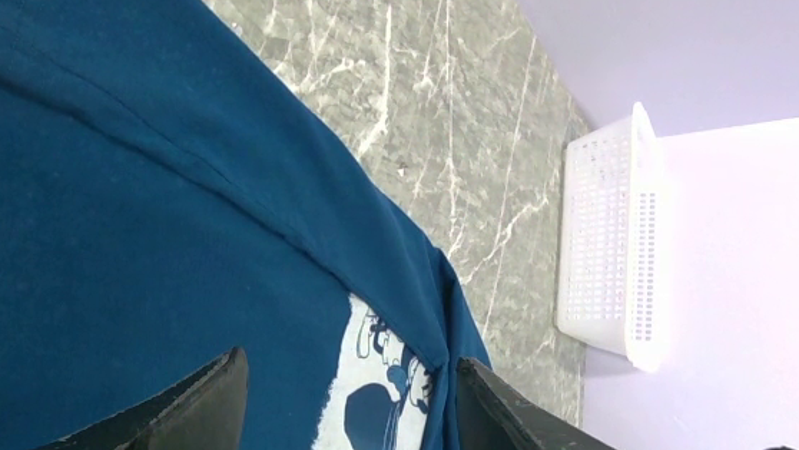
Check whether the blue cloth near (136, 209) lies right of the TCP. Return a boolean.
Answer:
false
Tell me the distance between the camera and the blue cloth near (136, 209).
Answer:
about 257 millimetres
